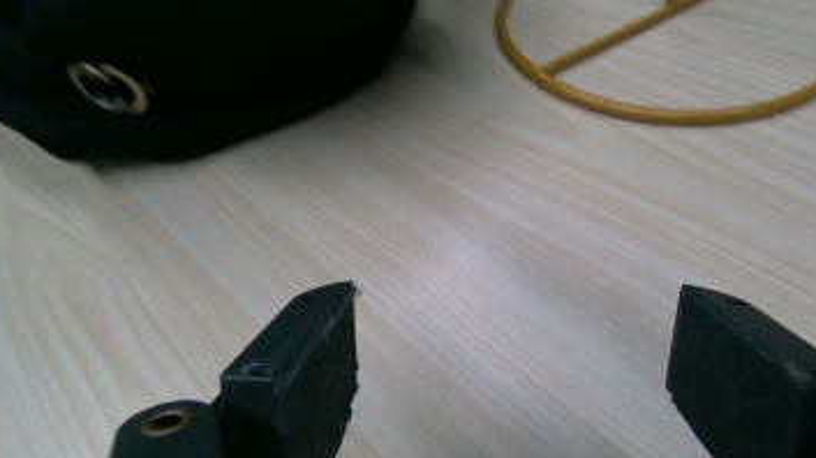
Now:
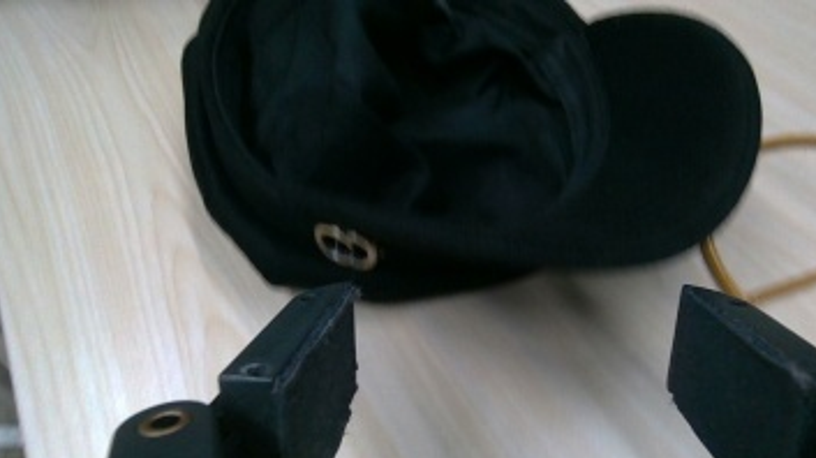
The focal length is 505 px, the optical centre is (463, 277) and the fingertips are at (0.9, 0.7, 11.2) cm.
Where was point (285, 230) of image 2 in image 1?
[41, 86]
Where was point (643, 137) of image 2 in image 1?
out of view
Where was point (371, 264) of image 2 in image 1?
[143, 104]
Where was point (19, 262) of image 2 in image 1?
out of view
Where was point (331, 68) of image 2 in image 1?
out of view
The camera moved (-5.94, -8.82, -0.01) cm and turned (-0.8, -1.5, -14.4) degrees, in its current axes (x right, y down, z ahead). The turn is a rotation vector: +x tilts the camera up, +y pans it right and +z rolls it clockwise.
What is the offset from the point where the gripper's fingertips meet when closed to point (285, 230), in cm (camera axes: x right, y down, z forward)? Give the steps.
Match in image 1: (41, 86)
Lens distortion: small
Without the rotation = (41, 86) rotated by (0.8, 1.5, 14.4) degrees = (120, -14)
Disparity in y = -14 - 230 = -244 px
Pixels from centre = -14 - 277 = -291 px
Depth = (focal length * move down - pixels from centre * move ahead) / disparity = (505 * (-8.82) - (-291) * (-0.01)) / (-244) = (-4454.1 - 2.91) / (-244) = -4457.01 / (-244) = 18.3 cm
Right of the camera = (x - centre x) * depth / focal length = (285 - 463) * 18.3 / 505 = -6.5 cm
Down from the camera = (y - centre y) * depth / focal length = (230 - 277) * 18.3 / 505 = -1.7 cm
From the fingertips = (right, down, depth) - fingertips = (-6.5, -1.7, 18.3) - (0.9, 0.7, 11.2) = (-7.4, -2.4, 7.1) cm
Is that point where the fingertips would close? no
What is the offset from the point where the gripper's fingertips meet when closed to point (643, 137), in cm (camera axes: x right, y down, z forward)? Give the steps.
Match in image 1: out of view, so can't triangulate
Estimated depth ~ 21.0 cm
Right of the camera = (x - centre x) * depth / focal length = (643 - 463) * 21.0 / 505 = 7.5 cm
Down from the camera = (y - centre y) * depth / focal length = (137 - 277) * 21.0 / 505 = -5.8 cm
From the fingertips = (right, down, depth) - fingertips = (7.5, -5.8, 21.0) - (0.9, 0.7, 11.2) = (6.6, -6.5, 9.8) cm
Is that point where the fingertips would close? no
